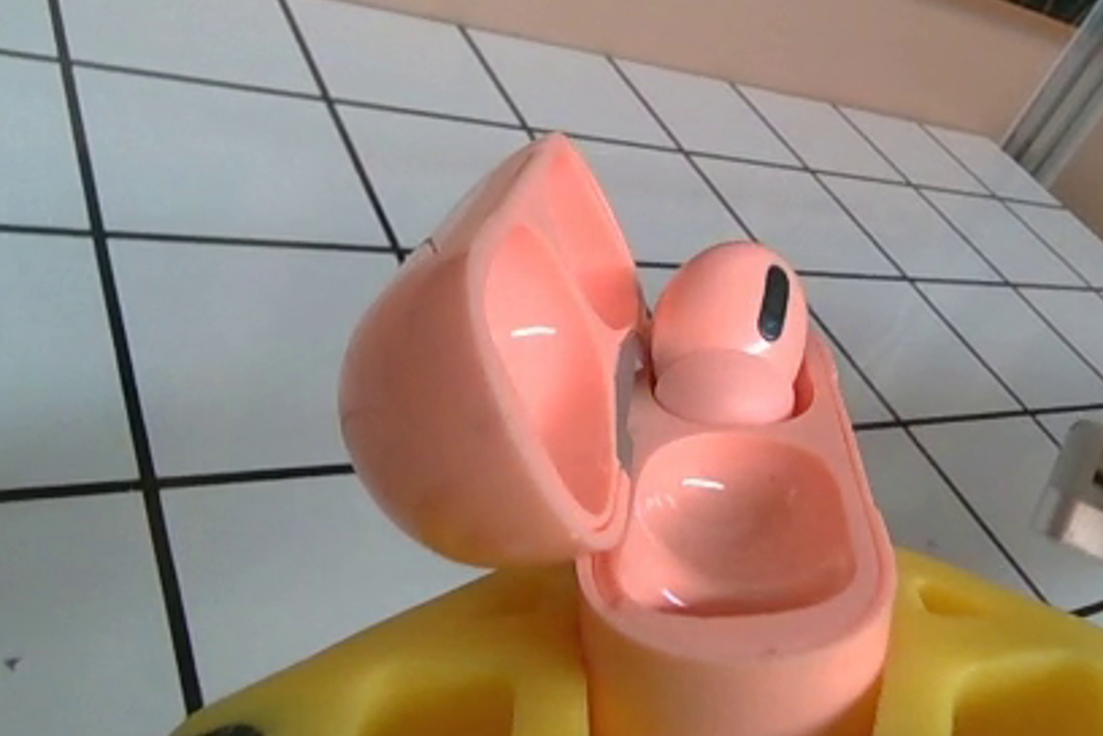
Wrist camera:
**Question:** Which is horizontally closer to the image's right edge, the earbud at (733, 312) or the flipped-up lid at (479, 366)?
[A] the earbud [B] the flipped-up lid
**Answer:** [A] the earbud

**Question:** If the arm adds an item to the left end of the row formed by the earbud at (733, 312) and the flipped-up lid at (479, 366), which one does it go next to, the flipped-up lid at (479, 366) or the earbud at (733, 312)?
[A] the flipped-up lid [B] the earbud
**Answer:** [A] the flipped-up lid

**Question:** Consider two claims. First: the earbud at (733, 312) is farther from the lens than the flipped-up lid at (479, 366). Second: the flipped-up lid at (479, 366) is farther from the lens than the earbud at (733, 312). Which one is wrong, the second claim or the first claim?
[A] the second claim [B] the first claim
**Answer:** [A] the second claim

